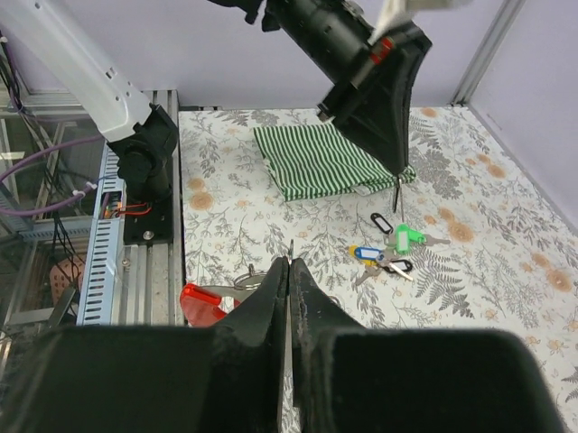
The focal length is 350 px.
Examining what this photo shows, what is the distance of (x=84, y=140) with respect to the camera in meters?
0.627

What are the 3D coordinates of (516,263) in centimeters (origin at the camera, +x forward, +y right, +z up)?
(59.0, 37.7, -7.3)

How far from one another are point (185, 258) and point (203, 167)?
0.189m

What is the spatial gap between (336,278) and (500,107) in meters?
0.636

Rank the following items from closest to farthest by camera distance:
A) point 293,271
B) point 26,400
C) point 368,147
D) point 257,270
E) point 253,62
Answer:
point 26,400, point 293,271, point 368,147, point 257,270, point 253,62

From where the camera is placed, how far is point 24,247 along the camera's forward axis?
0.913 meters

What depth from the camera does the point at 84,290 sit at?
18.29 inches

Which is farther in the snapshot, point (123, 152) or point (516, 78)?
point (516, 78)

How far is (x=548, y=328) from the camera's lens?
0.521 meters

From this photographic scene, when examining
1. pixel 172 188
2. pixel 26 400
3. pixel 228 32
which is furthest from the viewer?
pixel 228 32

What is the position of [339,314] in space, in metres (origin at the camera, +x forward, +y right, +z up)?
(0.087, 0.012, -0.023)

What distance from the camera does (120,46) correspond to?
67.2 centimetres

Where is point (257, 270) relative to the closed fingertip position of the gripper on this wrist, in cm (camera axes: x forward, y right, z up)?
(37.0, -5.0, -5.4)

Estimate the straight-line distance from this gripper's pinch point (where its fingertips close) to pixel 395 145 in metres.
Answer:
0.228

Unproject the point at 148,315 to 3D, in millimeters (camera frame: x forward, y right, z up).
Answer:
(456, -186, -123)

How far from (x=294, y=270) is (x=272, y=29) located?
0.303 metres

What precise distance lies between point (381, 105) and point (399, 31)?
60 millimetres

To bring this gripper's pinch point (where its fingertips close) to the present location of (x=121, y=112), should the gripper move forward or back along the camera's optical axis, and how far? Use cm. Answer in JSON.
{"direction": "forward", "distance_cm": 28.2}

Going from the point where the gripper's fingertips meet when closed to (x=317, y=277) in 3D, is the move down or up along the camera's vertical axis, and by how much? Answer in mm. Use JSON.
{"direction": "down", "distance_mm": 65}

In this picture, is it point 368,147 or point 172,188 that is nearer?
point 368,147

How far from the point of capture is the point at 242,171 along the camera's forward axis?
0.640m

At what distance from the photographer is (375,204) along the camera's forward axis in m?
0.632

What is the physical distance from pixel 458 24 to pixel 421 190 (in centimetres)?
41.7

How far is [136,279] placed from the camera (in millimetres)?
485

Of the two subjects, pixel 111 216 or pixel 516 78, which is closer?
pixel 111 216

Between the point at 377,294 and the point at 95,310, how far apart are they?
385 millimetres

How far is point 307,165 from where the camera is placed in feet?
2.163
